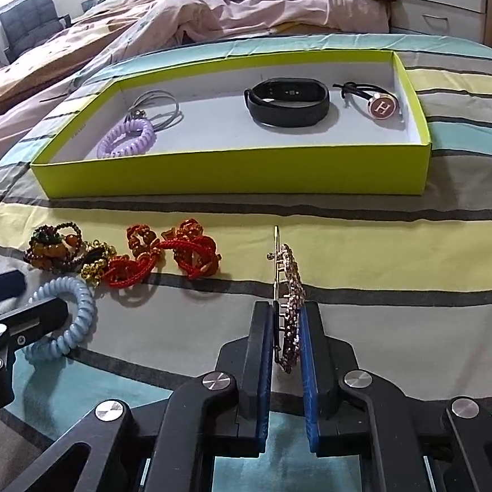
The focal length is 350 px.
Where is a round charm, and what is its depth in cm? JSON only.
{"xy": [383, 106], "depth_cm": 23.2}
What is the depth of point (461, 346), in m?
0.12
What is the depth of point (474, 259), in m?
0.15
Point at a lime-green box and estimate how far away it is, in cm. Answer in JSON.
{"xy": [217, 151], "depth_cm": 18.0}
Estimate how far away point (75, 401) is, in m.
0.12
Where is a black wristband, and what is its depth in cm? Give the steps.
Location: (264, 111)
Endpoints: (245, 102), (329, 102)
Size in the image = 329 − 245 = 84 px
True size ≈ 6.2 cm
Depth = focal length × true size ÷ size in the image = 350 × 6.2 ÷ 84 = 25.8 cm
